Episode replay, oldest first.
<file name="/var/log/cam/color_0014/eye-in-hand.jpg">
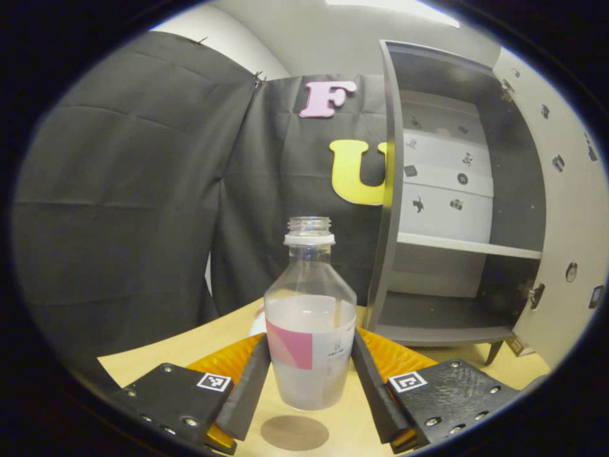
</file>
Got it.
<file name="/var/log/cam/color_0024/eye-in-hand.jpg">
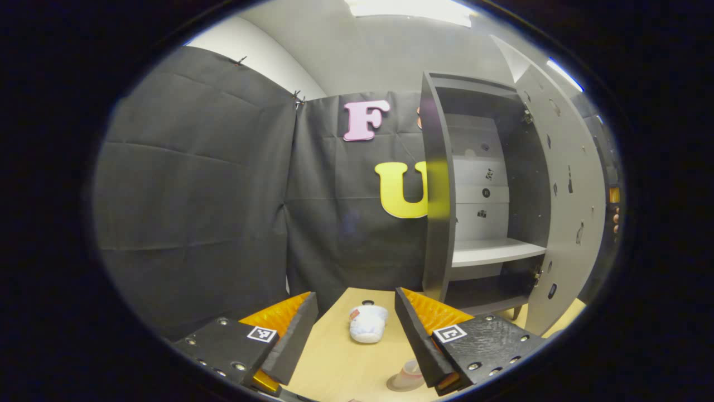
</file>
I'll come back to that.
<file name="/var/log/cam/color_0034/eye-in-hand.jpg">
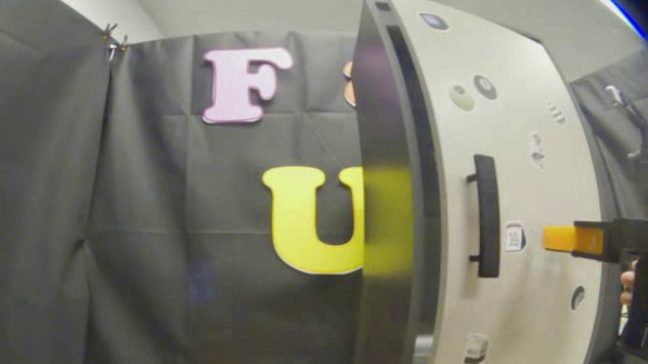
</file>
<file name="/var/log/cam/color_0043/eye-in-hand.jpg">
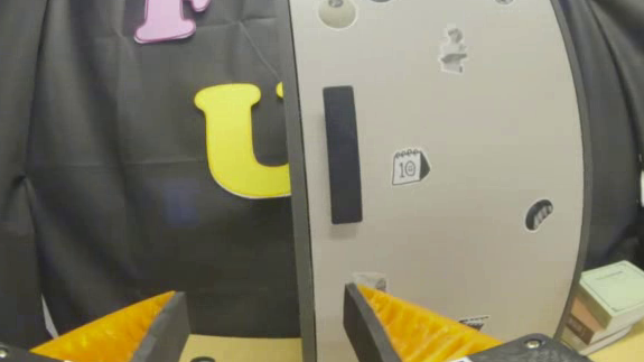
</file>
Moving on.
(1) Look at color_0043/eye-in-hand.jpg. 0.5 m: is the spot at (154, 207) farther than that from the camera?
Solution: Yes
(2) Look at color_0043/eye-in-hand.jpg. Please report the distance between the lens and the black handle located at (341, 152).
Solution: Around 0.377 m
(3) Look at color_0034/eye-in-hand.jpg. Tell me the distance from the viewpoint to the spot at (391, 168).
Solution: Around 0.561 m
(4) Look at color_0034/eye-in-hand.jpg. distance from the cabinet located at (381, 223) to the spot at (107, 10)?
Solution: Around 2.048 m
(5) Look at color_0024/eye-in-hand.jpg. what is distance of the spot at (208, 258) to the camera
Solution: Around 0.482 m
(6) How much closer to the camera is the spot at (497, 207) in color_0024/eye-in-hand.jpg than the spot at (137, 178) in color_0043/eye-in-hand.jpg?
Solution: 0.221 m
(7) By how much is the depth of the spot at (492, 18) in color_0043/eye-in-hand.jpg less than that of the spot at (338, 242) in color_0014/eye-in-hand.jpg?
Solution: 0.369 m
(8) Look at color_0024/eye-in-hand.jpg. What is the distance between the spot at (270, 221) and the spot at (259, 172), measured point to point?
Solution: Around 0.285 m
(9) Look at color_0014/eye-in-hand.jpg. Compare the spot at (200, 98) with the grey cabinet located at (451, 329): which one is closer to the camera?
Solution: The grey cabinet located at (451, 329)
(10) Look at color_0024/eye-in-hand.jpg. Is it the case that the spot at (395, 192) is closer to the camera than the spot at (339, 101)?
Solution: Yes
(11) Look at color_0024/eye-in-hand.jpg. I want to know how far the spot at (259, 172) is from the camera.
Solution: Around 0.783 m
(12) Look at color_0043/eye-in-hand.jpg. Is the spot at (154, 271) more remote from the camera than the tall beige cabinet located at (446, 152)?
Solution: Yes
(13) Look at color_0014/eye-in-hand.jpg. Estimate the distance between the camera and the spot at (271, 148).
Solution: Around 0.893 m
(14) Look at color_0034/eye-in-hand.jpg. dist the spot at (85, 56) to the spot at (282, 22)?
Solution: Around 1.940 m
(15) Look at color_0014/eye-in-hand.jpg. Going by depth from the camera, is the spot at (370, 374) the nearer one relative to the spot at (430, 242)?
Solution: Yes
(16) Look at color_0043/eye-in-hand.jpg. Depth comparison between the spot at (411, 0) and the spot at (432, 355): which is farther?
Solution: The spot at (411, 0)
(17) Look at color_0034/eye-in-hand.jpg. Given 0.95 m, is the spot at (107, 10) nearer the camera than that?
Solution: No
